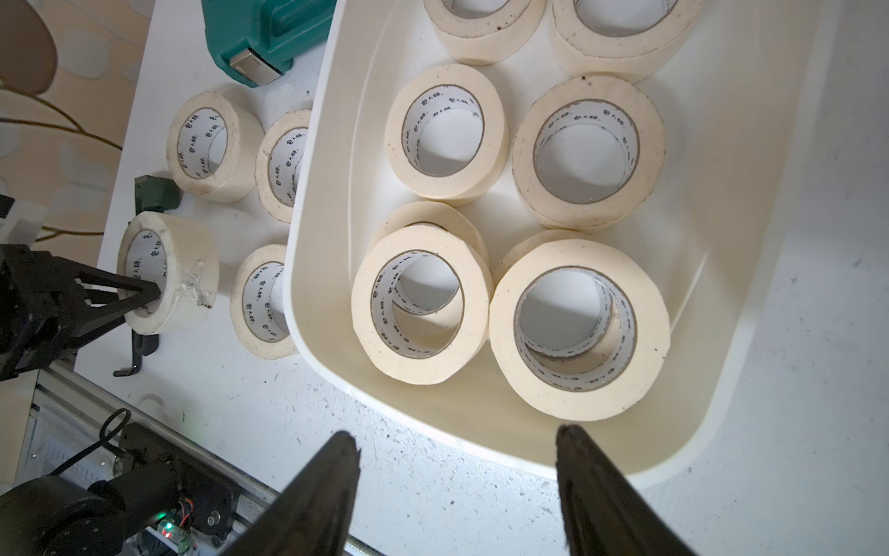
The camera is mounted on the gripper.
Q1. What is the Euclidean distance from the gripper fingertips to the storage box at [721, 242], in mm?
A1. 229 mm.

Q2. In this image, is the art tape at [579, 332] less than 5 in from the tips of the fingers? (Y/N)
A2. N.

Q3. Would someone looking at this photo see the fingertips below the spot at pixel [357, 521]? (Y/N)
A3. N.

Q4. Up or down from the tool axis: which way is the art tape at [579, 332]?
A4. Down.

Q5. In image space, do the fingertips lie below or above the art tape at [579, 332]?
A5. Below.

